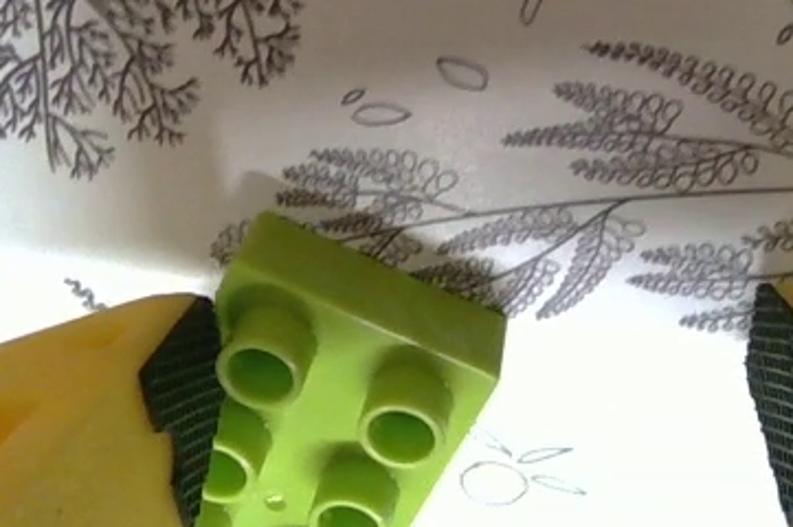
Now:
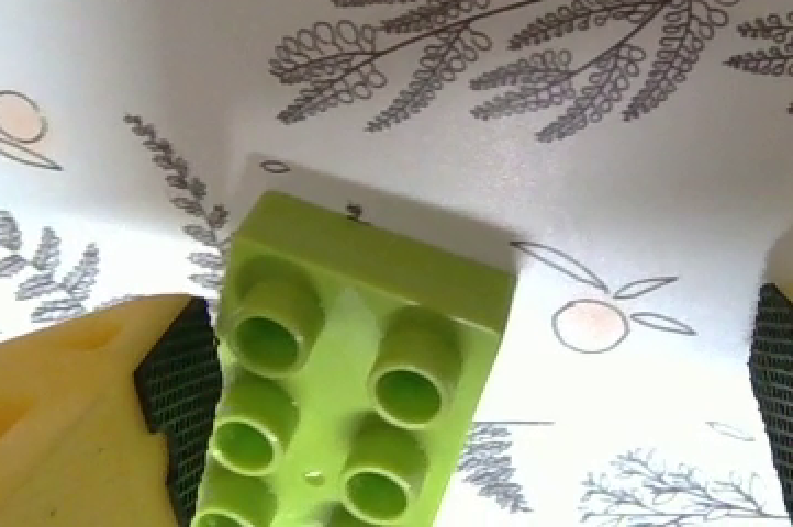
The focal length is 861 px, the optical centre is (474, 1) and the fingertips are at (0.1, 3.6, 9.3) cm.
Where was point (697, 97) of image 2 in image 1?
[602, 306]
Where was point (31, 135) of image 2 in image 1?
out of view
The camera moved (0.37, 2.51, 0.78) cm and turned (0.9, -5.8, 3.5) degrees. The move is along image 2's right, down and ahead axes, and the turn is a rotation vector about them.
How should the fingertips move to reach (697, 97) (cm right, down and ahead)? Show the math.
Match in image 1: (602, 306)
Lens distortion: small
Corrected for the turn = (602, 306) rotated by (-0.9, 5.8, -3.5) degrees = (713, 317)
Disparity in y = 317 - 97 = 220 px
Pixels from centre = 317 - 1 = 316 px
Depth = (focal length * move down - pixels from centre * move ahead) / disparity = (861 * 2.51 - 316 * 0.78) / 220 = (2161.11 - 246.48) / 220 = 1914.63 / 220 = 8.7 cm
Right of the camera = (x - centre x) * depth / focal length = (697 - 474) * 8.7 / 861 = 2.3 cm
Down from the camera = (y - centre y) * depth / focal length = (97 - 1) * 8.7 / 861 = 1.0 cm
From the fingertips = (right, down, depth) - fingertips = (2.3, 1.0, 8.7) - (0.1, 3.6, 9.3) = (2.2, -2.6, -0.6) cm
Between the fingers? no
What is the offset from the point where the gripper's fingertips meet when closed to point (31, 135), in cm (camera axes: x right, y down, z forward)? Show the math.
Match in image 1: out of view, so can't triangulate
Estimated depth: about 10.5 cm
Right of the camera = (x - centre x) * depth / focal length = (31 - 474) * 10.5 / 861 = -5.4 cm
Down from the camera = (y - centre y) * depth / focal length = (135 - 1) * 10.5 / 861 = 1.6 cm
From the fingertips = (right, down, depth) - fingertips = (-5.4, 1.6, 10.5) - (0.1, 3.6, 9.3) = (-5.5, -2.0, 1.2) cm
Between the fingers? no
